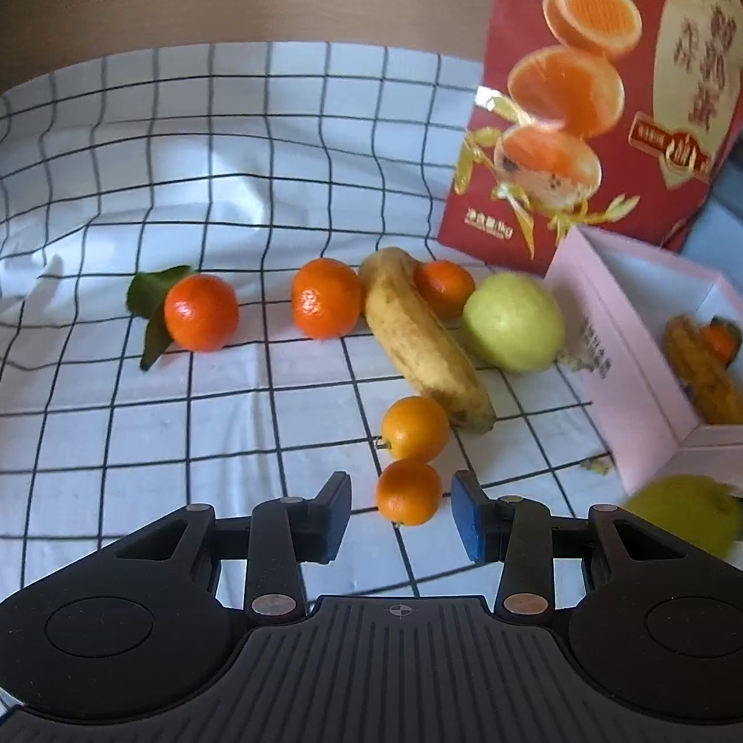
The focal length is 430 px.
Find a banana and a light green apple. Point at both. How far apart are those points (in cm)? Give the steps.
Banana: pixel (420, 338), depth ≈ 22.7 cm
Light green apple: pixel (512, 319), depth ≈ 23.7 cm
Gap across the image ≈ 5.4 cm
Depth gap = 23.7 - 22.7 = 1.0 cm
Distance = sqrt(gap across the image^2 + depth gap^2) = sqrt(5.4^2 + 1.0^2) = 5.5 cm
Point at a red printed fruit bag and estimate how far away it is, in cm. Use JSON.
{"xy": [597, 119], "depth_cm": 25.2}
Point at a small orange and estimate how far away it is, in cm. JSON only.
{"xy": [410, 491], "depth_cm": 17.9}
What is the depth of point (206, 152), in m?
0.253
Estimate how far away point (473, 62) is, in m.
0.294
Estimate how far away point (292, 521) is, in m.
0.092
